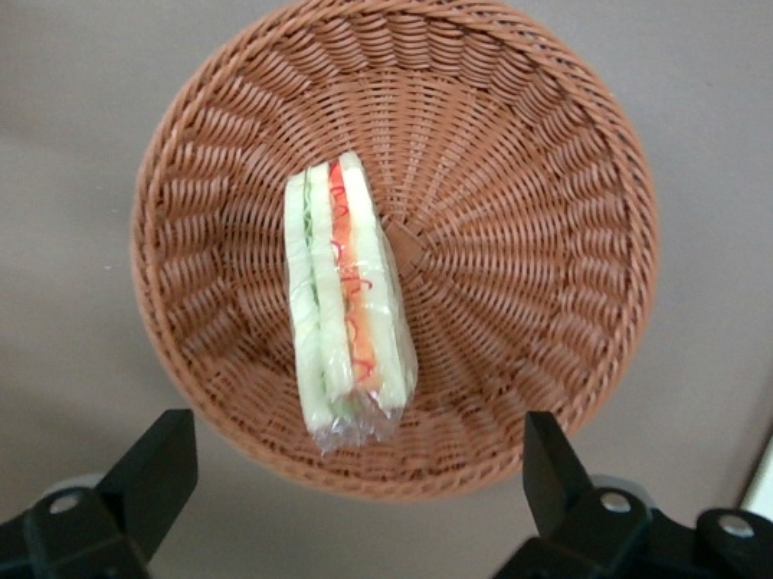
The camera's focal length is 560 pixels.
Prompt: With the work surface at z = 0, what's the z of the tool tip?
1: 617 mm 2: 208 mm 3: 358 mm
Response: 2

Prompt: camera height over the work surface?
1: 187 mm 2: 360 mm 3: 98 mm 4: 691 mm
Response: 2

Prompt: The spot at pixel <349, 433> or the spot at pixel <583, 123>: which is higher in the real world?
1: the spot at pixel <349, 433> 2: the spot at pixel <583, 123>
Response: 1

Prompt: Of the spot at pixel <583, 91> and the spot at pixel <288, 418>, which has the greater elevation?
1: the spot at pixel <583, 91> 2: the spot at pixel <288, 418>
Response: 1

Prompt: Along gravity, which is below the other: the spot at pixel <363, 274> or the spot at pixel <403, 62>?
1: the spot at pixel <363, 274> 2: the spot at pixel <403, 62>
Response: 2

